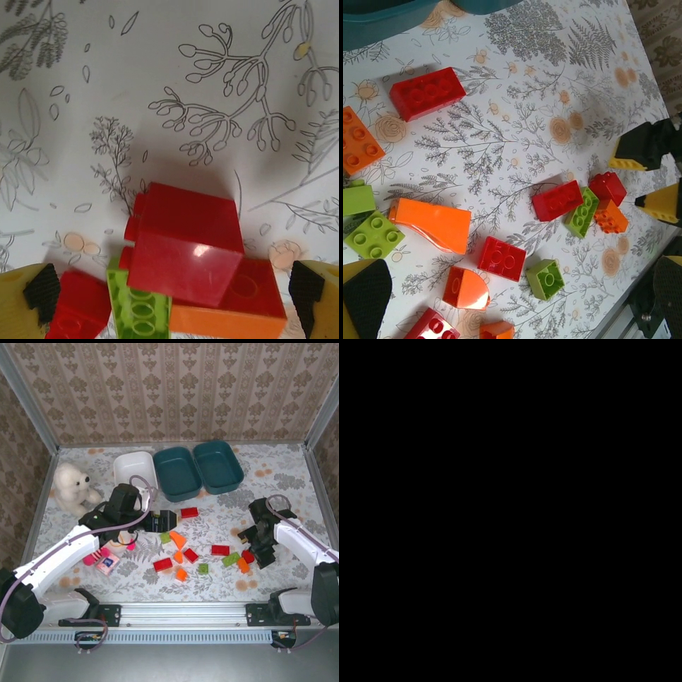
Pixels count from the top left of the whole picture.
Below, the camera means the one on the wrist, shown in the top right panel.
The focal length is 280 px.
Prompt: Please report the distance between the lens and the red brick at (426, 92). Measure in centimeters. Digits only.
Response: 25.6

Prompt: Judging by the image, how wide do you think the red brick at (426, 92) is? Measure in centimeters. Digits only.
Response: 3.4

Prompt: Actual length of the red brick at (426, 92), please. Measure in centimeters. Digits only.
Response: 6.6

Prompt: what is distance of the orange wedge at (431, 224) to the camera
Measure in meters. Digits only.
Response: 0.227

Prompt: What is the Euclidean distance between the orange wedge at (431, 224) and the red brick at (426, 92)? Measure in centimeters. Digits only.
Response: 12.1

